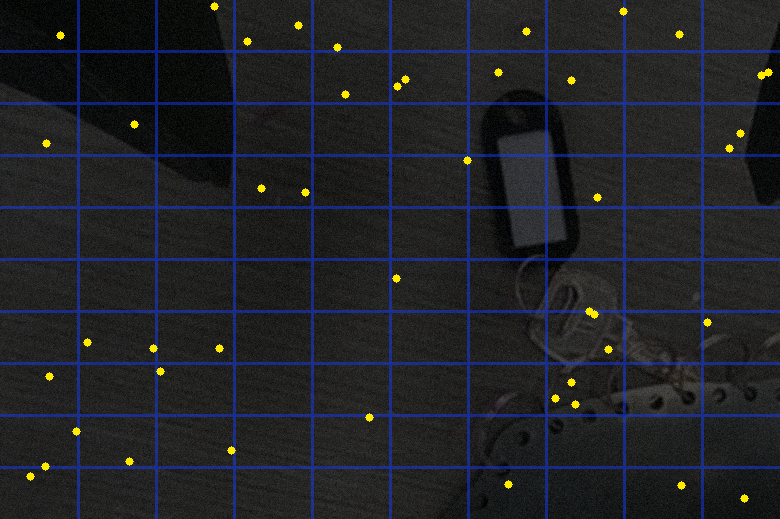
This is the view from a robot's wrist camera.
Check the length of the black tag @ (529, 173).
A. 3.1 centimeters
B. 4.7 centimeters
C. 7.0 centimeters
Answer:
B. 4.7 centimeters
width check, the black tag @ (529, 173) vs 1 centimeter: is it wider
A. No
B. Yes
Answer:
B. Yes
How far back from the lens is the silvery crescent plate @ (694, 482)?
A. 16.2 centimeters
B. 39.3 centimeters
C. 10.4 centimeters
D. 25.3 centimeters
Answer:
D. 25.3 centimeters
